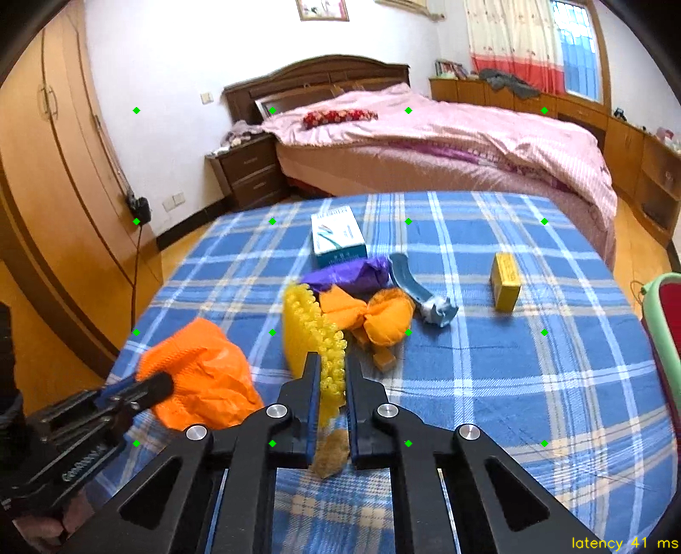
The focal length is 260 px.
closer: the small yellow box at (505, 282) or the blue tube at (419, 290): The small yellow box.
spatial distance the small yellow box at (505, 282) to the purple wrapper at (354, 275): 0.12 metres.
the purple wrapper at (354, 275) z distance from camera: 0.21 metres.
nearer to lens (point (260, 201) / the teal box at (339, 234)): The teal box at (339, 234).
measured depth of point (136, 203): 1.16 metres.
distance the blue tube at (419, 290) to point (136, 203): 1.64 metres.
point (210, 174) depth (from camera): 1.71 metres.
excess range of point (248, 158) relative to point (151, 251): 0.20 metres.
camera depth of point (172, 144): 1.40 metres.
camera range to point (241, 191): 1.62 metres.
